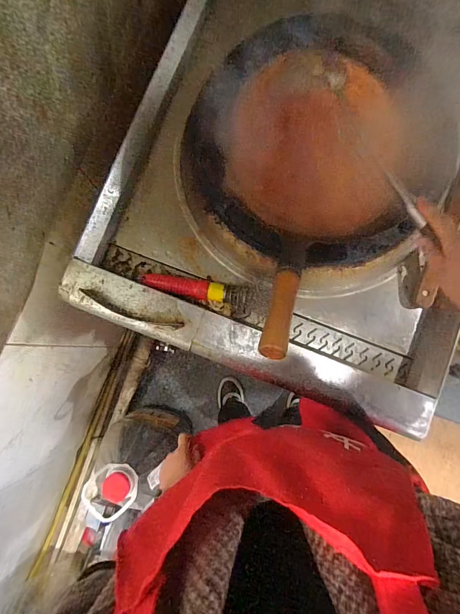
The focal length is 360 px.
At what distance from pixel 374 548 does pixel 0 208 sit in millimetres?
682

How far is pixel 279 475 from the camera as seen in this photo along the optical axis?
268 millimetres

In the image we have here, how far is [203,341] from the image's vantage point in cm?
64.1

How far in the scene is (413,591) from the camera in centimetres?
19.3

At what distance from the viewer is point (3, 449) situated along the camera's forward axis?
88.0 cm

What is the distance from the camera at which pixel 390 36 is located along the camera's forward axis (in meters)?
0.59

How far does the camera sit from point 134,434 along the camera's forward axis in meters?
1.04

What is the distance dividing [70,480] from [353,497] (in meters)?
1.41

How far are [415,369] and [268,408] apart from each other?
0.85m

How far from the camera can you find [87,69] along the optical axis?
688 millimetres

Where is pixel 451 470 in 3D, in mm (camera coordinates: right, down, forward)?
(863, 635, 1391)

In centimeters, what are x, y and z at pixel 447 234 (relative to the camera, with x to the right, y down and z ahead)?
(25.8, -8.6, 42.3)

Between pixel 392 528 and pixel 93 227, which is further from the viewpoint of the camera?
pixel 93 227

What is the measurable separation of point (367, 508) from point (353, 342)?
0.46m

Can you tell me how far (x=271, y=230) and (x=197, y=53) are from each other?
0.44 meters

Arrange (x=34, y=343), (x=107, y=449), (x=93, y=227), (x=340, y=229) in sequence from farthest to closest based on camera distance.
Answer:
(x=107, y=449) → (x=34, y=343) → (x=93, y=227) → (x=340, y=229)

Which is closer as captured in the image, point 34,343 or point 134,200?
point 134,200

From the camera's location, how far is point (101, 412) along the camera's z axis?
4.646ft

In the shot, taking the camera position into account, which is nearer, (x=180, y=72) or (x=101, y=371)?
(x=180, y=72)

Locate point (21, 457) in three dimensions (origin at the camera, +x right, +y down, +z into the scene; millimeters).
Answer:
(-575, 414, 982)

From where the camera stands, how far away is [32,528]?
48.12 inches

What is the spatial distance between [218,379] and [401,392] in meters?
0.91

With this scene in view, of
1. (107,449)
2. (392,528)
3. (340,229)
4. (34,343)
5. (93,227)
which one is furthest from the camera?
(107,449)
